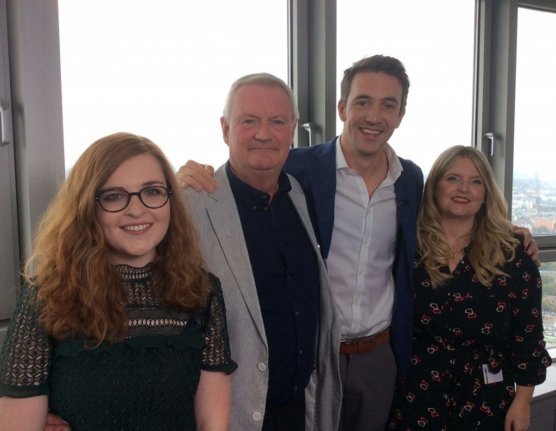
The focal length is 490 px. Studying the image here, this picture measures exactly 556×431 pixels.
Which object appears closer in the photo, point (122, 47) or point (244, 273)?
point (244, 273)

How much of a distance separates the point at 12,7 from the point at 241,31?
116cm

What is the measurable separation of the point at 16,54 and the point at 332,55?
1678mm

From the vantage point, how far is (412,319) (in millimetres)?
2152

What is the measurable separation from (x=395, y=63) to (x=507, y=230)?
0.91 m

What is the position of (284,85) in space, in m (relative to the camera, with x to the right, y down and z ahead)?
(0.03, -0.49, 1.85)

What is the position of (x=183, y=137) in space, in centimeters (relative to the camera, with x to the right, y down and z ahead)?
(-50, -41, 259)

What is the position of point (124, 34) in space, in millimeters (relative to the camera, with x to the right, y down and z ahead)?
(-747, -883, 2395)

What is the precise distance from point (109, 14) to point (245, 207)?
1291mm

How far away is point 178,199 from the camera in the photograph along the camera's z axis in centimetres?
145

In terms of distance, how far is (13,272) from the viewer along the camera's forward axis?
6.92 ft

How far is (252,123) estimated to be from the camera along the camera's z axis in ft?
5.87

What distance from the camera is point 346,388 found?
214cm

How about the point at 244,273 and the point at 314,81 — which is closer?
the point at 244,273

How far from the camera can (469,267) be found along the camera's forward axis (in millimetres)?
2113

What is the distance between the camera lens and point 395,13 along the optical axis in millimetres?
3211

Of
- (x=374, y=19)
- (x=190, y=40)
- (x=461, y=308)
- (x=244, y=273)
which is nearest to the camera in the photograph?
(x=244, y=273)

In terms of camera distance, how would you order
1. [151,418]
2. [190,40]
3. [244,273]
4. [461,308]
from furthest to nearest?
[190,40] → [461,308] → [244,273] → [151,418]

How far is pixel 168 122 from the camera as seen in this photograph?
2.54 m

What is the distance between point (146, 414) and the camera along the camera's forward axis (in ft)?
4.16

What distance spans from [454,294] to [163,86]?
5.66ft

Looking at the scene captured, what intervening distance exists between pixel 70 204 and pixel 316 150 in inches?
49.7

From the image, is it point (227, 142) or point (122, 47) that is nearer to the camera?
point (227, 142)
